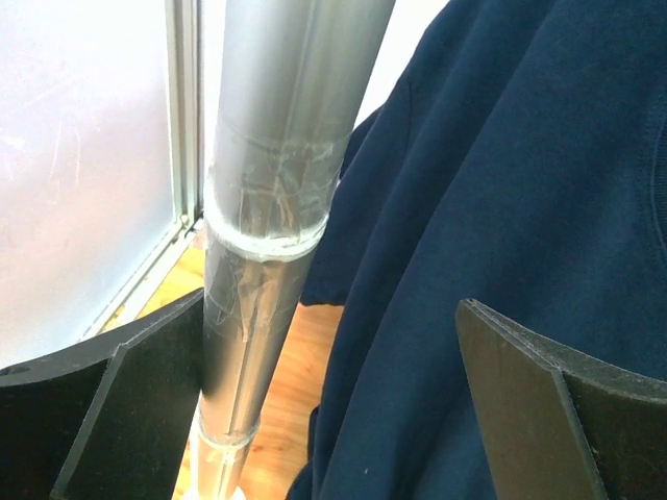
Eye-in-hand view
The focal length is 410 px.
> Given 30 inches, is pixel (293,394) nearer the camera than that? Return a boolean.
true
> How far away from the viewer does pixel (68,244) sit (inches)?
around 15.1 inches
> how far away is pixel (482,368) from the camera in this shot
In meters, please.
around 0.123 meters
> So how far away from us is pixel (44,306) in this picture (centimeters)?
around 37.8 centimeters
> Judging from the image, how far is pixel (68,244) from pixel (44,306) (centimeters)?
around 6.2 centimeters
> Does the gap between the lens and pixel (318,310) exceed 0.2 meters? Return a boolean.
true
